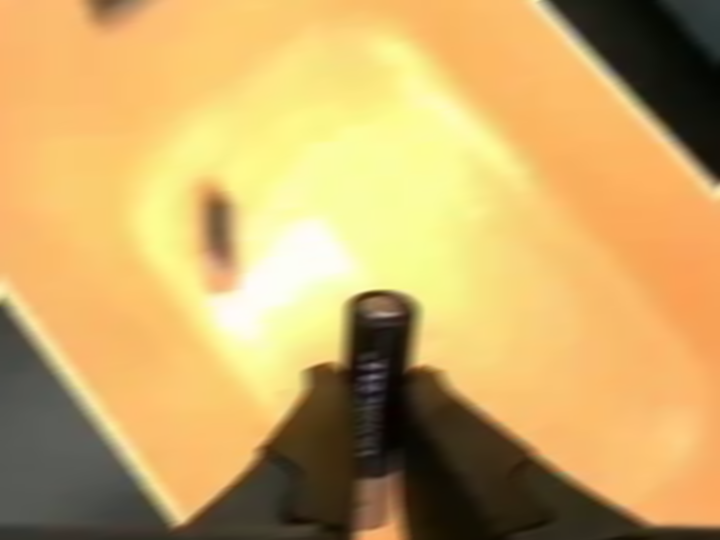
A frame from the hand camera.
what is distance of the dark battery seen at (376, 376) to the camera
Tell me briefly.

9.6 cm or so.

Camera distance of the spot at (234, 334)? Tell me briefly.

Estimated at 27.0 cm.

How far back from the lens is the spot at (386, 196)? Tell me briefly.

Somewhere near 28.3 cm.

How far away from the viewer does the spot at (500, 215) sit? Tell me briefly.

Looks like 28.3 cm.

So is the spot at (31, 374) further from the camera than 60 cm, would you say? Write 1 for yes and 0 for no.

0

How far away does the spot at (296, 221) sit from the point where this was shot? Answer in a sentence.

The spot at (296, 221) sits about 27.9 cm away.

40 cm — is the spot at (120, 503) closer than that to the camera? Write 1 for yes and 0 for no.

1

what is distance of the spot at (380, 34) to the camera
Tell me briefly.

Somewhere near 29.0 cm.

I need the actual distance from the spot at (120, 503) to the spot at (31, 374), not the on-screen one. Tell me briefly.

Straight line: 6.6 cm.

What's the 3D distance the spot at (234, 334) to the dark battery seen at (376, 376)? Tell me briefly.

About 18.2 cm apart.

